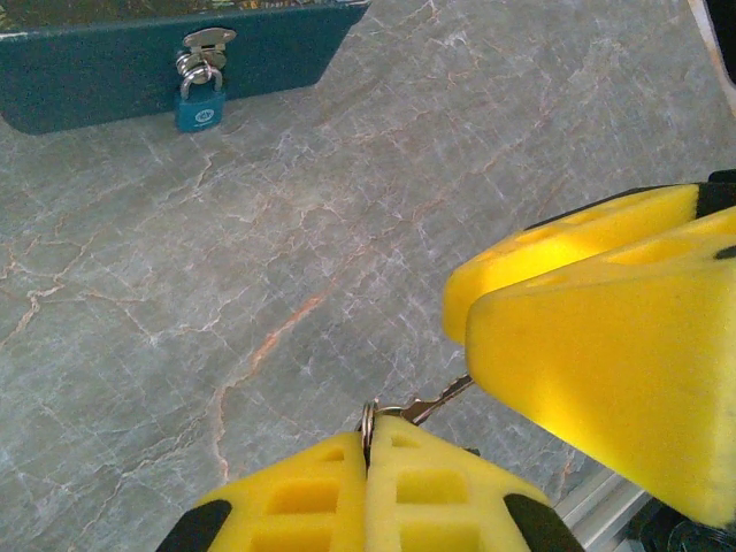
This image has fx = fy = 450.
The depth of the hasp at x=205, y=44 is 191 millimeters.
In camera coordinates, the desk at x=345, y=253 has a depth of 268 millimeters.
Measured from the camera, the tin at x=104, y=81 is 190 millimeters away.
